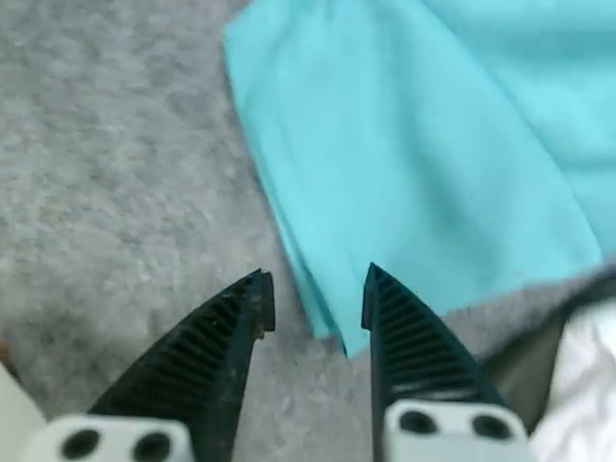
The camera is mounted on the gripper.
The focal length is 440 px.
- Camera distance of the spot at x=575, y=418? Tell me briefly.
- Somewhere near 16.3 cm.
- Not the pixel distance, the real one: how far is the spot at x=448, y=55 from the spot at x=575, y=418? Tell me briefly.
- 14.0 cm
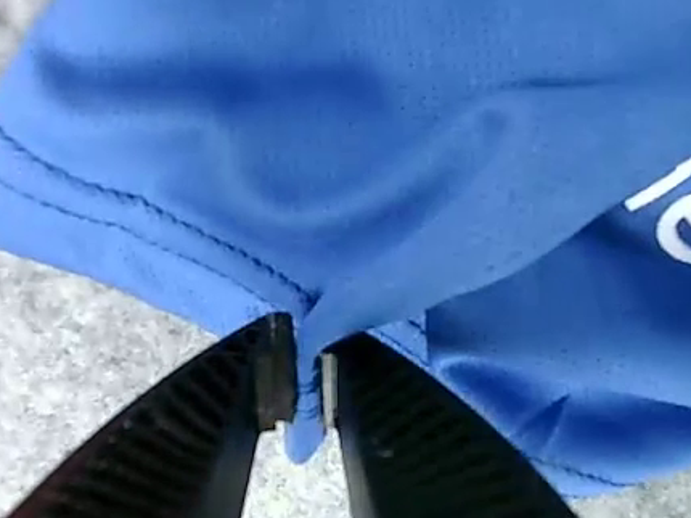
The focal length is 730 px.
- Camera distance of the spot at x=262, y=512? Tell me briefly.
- Somewhere near 16.3 cm.
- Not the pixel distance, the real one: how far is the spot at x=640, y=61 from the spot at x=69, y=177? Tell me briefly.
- 9.4 cm
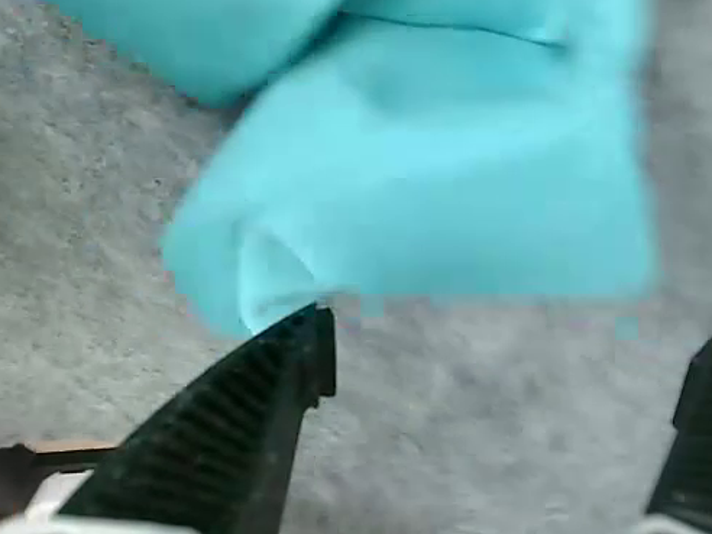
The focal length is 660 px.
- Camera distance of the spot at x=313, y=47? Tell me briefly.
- Somewhere near 16.0 cm.
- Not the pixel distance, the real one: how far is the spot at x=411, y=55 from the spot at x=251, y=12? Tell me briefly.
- 3.9 cm
